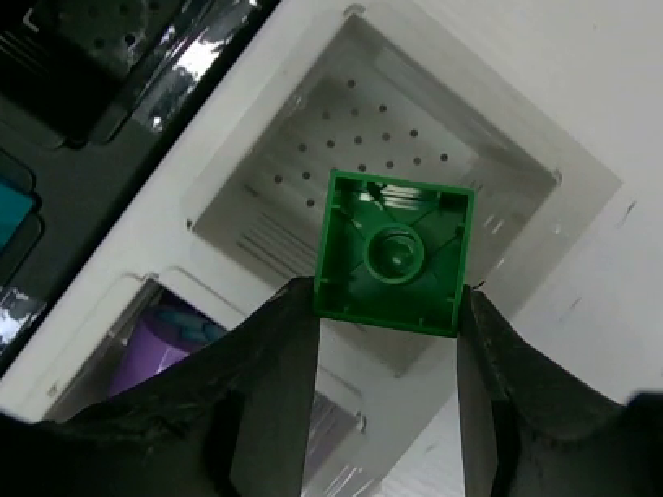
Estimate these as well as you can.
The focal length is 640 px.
If the green lego brick at (395, 250) and the purple brick at (161, 333) were towed in a line straight toward the camera, would the purple brick at (161, 333) be in front? Answer in JSON.
=> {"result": "no"}
From the viewpoint of someone standing in front of the camera but facing toward the lens, on which side, left or right, does the purple brick at (161, 333) sit relative to the green lego brick at (395, 250)? Answer in JSON.
=> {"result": "right"}
Would a hand coming straight in from the left edge of the frame pass the green lego brick at (395, 250)'s horizontal position before reaching the purple brick at (161, 333)'s? Answer in JSON.
=> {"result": "no"}
Which way, left or right, should you tell someone standing behind the camera and facing the same way to turn so the white container at (528, 161) is straight ahead? Answer in JSON.
=> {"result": "right"}
